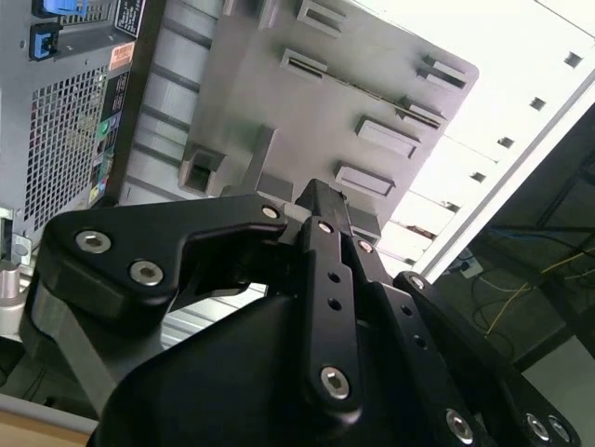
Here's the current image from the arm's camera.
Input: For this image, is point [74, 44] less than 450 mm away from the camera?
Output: Yes
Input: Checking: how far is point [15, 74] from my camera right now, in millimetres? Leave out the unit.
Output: 174
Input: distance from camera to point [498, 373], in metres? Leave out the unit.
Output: 0.092
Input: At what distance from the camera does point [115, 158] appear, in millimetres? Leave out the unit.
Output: 347
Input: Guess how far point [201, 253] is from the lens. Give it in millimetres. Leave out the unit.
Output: 99
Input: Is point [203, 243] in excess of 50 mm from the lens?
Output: Yes
